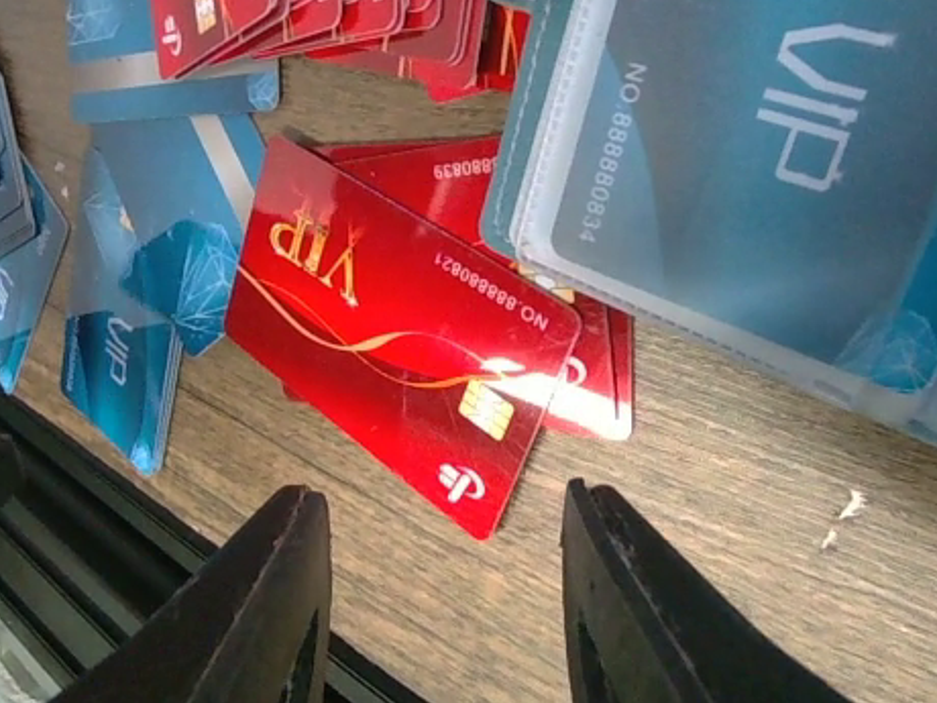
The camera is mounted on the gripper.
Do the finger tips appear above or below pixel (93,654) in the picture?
above
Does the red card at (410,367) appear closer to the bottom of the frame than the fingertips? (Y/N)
N
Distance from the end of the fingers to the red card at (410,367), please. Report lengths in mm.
~71 millimetres
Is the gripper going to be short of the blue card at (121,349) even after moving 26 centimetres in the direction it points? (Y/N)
N
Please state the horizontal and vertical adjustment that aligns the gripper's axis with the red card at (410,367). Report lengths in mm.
7 millimetres left, then 21 millimetres down
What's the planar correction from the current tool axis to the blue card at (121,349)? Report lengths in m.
0.095 metres left, then 0.055 metres down
